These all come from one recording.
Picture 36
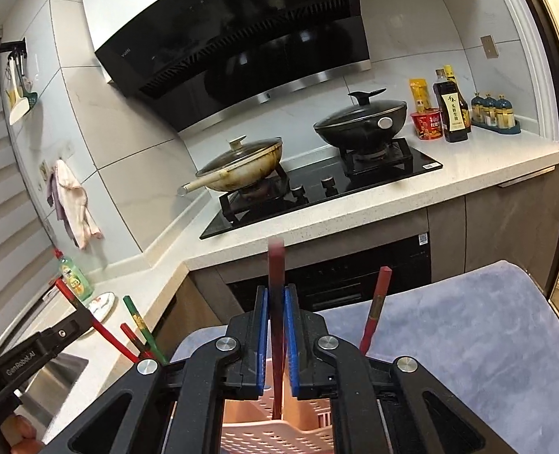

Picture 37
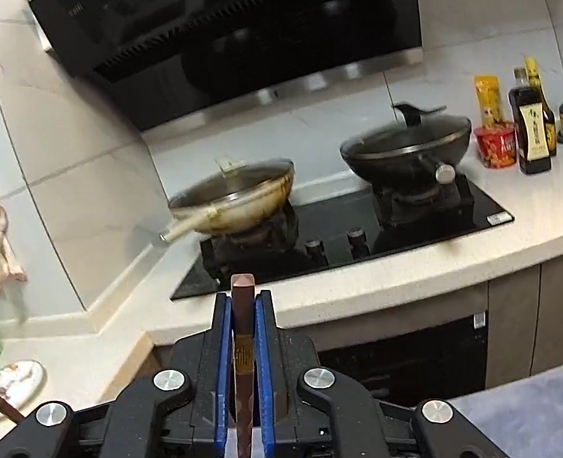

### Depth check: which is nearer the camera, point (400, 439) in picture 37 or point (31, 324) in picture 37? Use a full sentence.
Looking at point (400, 439) in picture 37 and point (31, 324) in picture 37, what sits nearer the lens is point (400, 439) in picture 37.

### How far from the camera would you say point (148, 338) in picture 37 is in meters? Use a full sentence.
Seen from the camera, point (148, 338) in picture 37 lies at a depth of 0.730 metres.

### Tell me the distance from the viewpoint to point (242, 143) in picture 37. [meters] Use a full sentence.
From the look of it, point (242, 143) in picture 37 is 1.170 metres from the camera.

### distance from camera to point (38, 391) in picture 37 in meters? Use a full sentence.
Point (38, 391) in picture 37 lies at roughly 0.581 metres from the camera.

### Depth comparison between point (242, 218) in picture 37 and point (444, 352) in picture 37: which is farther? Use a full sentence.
Looking at point (242, 218) in picture 37 and point (444, 352) in picture 37, the one further back is point (242, 218) in picture 37.

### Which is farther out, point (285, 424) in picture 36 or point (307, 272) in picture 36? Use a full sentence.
Comparing how far point (285, 424) in picture 36 and point (307, 272) in picture 36 are from the camera, the farther is point (307, 272) in picture 36.

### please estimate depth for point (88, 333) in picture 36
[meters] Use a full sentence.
The picture puts point (88, 333) in picture 36 at a depth of 0.506 metres.

